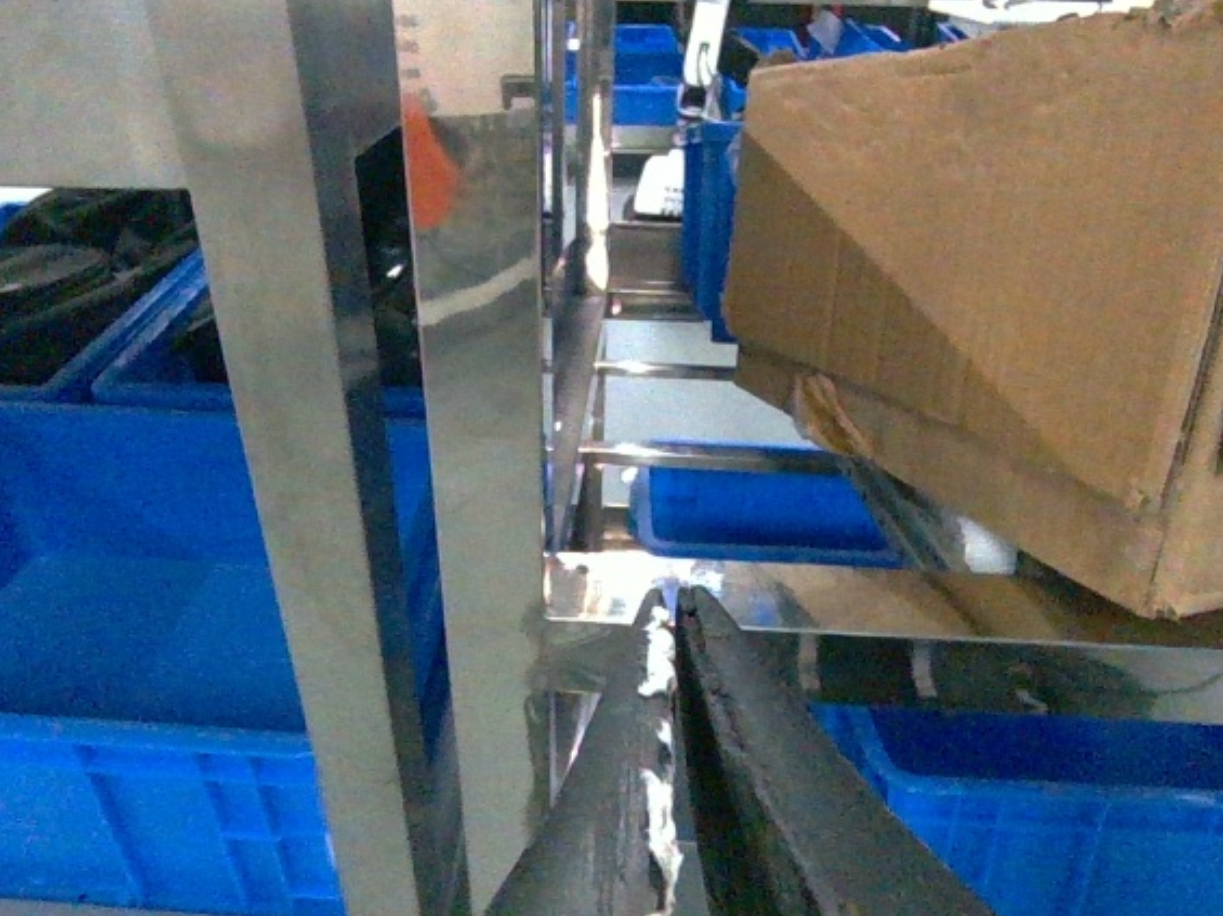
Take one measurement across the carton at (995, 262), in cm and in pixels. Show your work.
Actual size ≈ 19.4 cm
Edge pixels: (995, 33), (995, 533)
Size in pixels = 533 - 33 = 500 px
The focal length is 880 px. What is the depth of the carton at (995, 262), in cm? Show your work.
Depth = focal length · actual size / size in pixels = 880 · 19.4 / 500 = 34.1 cm
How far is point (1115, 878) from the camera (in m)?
0.57
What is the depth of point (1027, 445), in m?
0.33
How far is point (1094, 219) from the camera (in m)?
0.29
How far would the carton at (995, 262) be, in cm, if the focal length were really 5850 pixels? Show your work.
Depth = focal length · actual size / size in pixels = 5850 · 19.4 / 500 = 227.0 cm
